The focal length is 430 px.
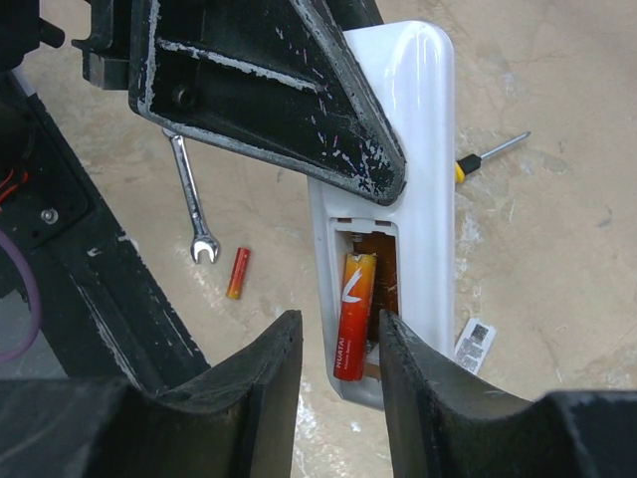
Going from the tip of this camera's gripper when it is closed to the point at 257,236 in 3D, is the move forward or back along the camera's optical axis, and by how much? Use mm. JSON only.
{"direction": "forward", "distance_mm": 225}

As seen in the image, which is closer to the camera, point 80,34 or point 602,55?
point 602,55

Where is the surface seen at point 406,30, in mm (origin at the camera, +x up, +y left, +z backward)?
(56, -24, -115)

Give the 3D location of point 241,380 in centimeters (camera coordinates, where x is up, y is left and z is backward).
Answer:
(-2.7, 1.5, -8.4)

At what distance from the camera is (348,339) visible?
0.145 metres

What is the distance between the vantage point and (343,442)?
34.3cm

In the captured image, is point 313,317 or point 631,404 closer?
point 631,404

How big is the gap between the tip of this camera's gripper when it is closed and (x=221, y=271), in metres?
0.243

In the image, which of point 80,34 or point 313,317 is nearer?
point 313,317

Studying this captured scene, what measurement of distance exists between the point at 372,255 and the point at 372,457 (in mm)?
259

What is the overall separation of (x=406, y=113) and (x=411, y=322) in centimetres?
6.4

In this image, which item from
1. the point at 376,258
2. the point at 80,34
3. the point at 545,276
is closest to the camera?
the point at 376,258

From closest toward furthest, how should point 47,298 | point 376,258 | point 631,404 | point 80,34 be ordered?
point 631,404
point 376,258
point 47,298
point 80,34

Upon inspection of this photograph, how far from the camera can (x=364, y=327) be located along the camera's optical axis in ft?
0.476

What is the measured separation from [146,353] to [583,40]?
458 mm

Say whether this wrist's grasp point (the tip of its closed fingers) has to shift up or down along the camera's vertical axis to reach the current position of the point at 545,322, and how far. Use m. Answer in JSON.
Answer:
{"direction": "down", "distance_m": 0.038}

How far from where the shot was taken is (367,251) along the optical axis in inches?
5.73

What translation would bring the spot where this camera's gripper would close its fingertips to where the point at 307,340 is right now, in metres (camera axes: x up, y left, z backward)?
(-0.055, 0.017, -0.209)

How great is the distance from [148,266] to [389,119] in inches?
12.47

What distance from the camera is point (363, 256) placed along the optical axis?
0.142 meters

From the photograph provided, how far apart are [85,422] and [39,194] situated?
1.429 ft

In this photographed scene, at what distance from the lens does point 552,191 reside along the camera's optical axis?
343mm

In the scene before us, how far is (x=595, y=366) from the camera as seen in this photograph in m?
0.322

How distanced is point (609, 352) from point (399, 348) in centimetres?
31.0

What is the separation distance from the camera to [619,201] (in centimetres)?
33.4

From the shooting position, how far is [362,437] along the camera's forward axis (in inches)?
13.45

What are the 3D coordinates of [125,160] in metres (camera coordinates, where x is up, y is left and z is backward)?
(0.070, 0.172, -0.398)
